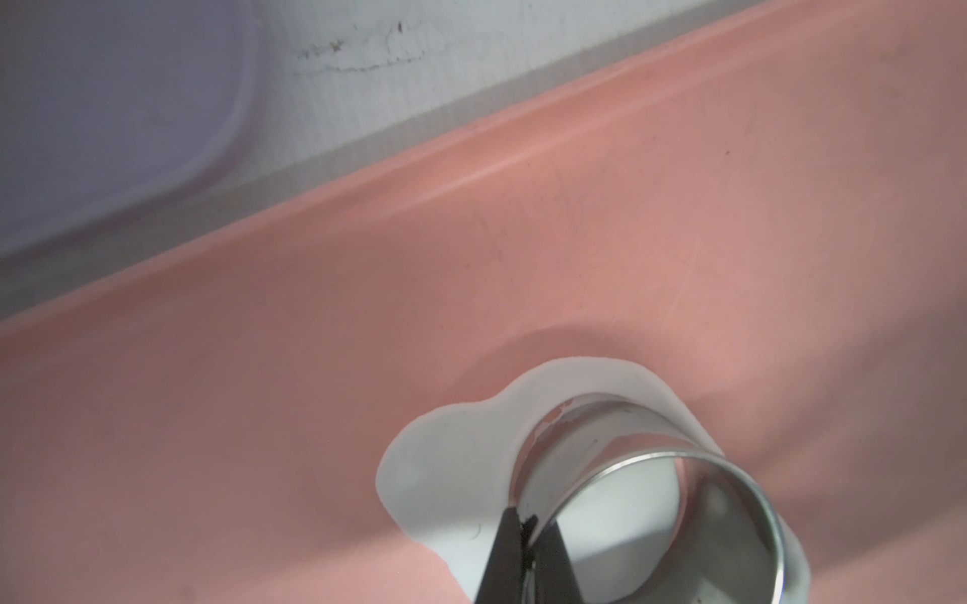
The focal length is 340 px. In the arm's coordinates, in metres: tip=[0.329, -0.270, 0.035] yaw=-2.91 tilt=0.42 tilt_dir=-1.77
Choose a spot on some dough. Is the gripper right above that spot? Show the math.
Dough: pixel (445, 460)
Spot straight below the gripper: (494, 473)
Gap right in the picture ≈ -0.015 m
Gap up in the picture ≈ 0.006 m
Picture right, in the arm's axes = (cos(yaw), sin(yaw)) = (cos(-2.91), sin(-2.91)) = (-0.973, -0.230)
Picture up, in the arm's axes = (-sin(yaw), cos(yaw)) = (0.230, -0.973)
Move = gap right × picture right + gap up × picture up = -0.015 × (-0.973, -0.230) + 0.006 × (0.230, -0.973) = (0.016, -0.002) m
Target = tip + move = (0.329, -0.270) + (0.016, -0.002) = (0.345, -0.272) m
Distance to move = √(0.016² + (-0.002)²) = 0.016 m
Lined up (within 0.02 m)? 0.016 < 0.02, so yes
